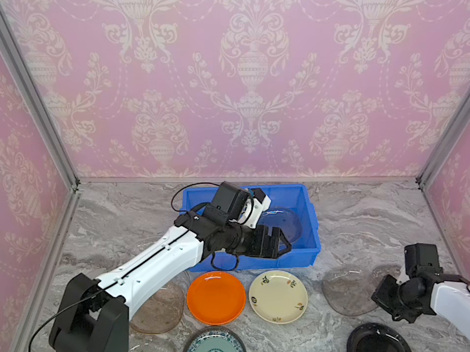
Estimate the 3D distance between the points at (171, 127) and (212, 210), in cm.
52.1
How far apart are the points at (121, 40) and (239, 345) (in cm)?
80.3
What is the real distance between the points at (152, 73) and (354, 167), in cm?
71.2
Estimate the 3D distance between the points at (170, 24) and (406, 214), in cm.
87.4
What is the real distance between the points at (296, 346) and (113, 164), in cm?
81.5
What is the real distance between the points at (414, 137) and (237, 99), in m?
0.566
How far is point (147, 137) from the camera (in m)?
1.141
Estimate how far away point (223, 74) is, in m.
0.979
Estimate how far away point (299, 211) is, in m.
1.132
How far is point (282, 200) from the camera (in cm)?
113.4
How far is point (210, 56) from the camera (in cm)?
94.5
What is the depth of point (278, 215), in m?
1.106
